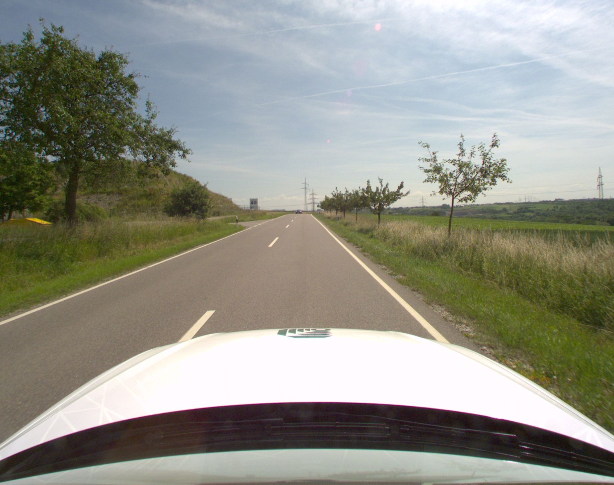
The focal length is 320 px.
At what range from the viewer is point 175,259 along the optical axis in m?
10.6

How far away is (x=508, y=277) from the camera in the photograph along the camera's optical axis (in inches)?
281

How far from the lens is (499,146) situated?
1088cm

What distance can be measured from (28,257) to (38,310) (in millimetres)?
4482

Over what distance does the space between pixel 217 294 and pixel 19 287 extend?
5060 mm

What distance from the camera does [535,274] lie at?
653cm

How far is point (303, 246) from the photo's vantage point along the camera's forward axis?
13248 mm

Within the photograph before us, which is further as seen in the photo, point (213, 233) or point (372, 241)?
point (213, 233)

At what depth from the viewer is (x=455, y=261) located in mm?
9600

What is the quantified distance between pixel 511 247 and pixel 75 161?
1438cm

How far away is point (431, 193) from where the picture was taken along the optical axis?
544 inches

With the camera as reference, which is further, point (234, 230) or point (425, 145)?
point (234, 230)

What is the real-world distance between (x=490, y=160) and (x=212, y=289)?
10106mm

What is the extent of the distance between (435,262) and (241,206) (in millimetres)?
65689

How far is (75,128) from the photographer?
926 cm

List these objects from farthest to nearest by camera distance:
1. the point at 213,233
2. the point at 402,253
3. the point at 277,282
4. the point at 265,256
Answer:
the point at 213,233 > the point at 402,253 > the point at 265,256 > the point at 277,282

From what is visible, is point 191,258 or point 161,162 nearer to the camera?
point 191,258

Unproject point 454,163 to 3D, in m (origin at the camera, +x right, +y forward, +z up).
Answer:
(5.56, 12.14, 2.96)

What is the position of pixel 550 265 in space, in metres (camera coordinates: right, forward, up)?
(4.39, 6.04, -0.38)

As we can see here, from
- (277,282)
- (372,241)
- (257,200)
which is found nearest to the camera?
(277,282)

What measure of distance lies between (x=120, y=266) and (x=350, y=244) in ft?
28.7

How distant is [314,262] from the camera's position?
30.0 feet

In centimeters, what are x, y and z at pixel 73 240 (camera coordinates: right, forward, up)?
(-748, 1027, 9)
